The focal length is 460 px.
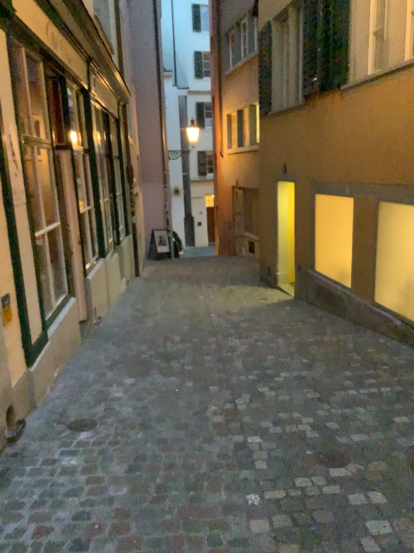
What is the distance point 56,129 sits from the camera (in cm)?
463

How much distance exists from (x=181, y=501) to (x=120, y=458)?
1.75ft

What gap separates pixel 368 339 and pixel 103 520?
132 inches

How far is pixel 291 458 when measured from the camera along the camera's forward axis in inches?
101

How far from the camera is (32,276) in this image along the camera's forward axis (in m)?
3.24

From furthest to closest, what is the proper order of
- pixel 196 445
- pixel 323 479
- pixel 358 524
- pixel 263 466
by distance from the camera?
pixel 196 445 → pixel 263 466 → pixel 323 479 → pixel 358 524

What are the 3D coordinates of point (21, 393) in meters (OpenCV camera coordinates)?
(-1.18, 0.78, 2.93)

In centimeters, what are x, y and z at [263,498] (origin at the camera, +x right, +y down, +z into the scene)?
(27, 108, 218)

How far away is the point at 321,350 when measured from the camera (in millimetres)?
4430

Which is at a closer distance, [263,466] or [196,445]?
[263,466]

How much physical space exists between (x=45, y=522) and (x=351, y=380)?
2.49 meters

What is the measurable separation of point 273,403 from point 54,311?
2129 millimetres

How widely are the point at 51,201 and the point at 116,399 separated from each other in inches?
82.1

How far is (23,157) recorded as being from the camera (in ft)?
12.6

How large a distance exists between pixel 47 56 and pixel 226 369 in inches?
133

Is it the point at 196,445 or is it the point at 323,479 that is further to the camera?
the point at 196,445

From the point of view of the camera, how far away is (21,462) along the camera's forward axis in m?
2.51

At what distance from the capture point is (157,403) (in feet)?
10.8

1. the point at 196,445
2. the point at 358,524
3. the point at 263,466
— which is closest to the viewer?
the point at 358,524

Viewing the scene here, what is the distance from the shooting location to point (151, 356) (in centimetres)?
439

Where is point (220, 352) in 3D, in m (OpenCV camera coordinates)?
(0.14, 0.80, 4.50)

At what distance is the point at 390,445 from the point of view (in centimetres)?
263
